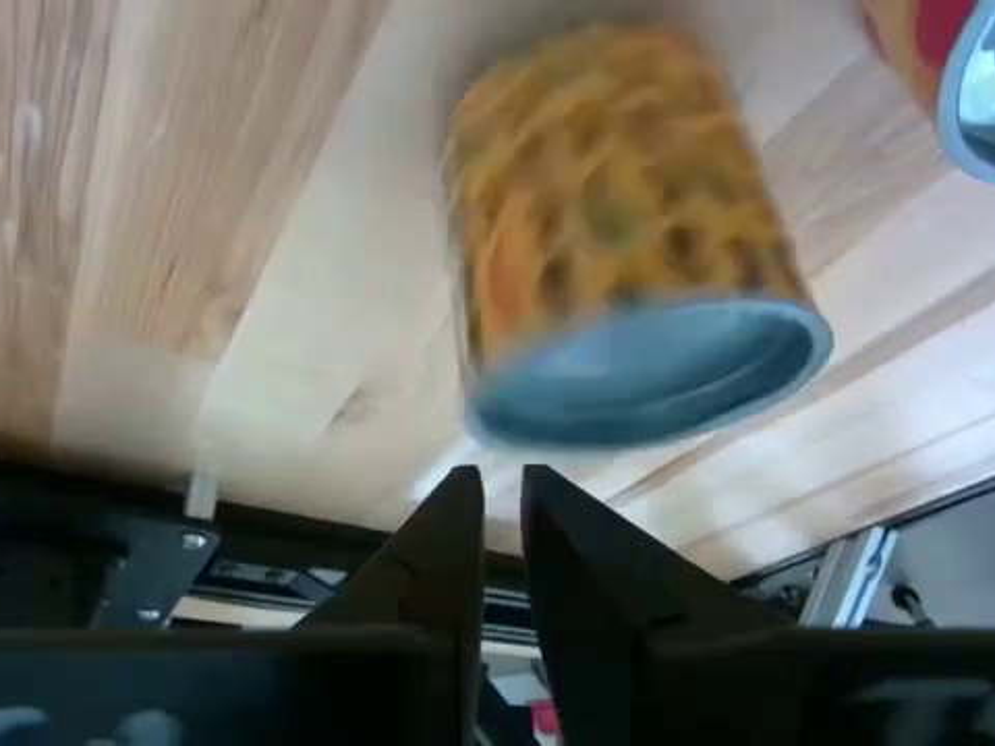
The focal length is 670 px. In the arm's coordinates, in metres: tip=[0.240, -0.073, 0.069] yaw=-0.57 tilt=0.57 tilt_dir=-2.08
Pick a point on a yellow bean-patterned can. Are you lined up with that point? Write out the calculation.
Yellow bean-patterned can: pixel (612, 208)
Going straight down, the gripper lands at: (467, 184)
Error right in the picture ≈ 0.020 m
Error up in the picture ≈ 0.030 m (measured parallel to the ground, though from here the point appears below the landing spot)
Picture right, in the arm's axes = (cos(yaw), sin(yaw)) = (cos(-0.57), sin(-0.57)) = (0.842, -0.540)
Picture up, in the arm's axes = (-sin(yaw), cos(yaw)) = (0.540, 0.842)
Move = error right × picture right + error up × picture up = 0.020 × (0.842, -0.540) + 0.030 × (0.540, 0.842) = (0.033, 0.014) m
Goal = tip + move = (0.240, -0.073) + (0.033, 0.014) = (0.273, -0.059) m
Length of the move = √(0.033² + 0.014²) = 0.036 m
Lined up (within 0.02 m)? 0.036 ≥ 0.02, so no
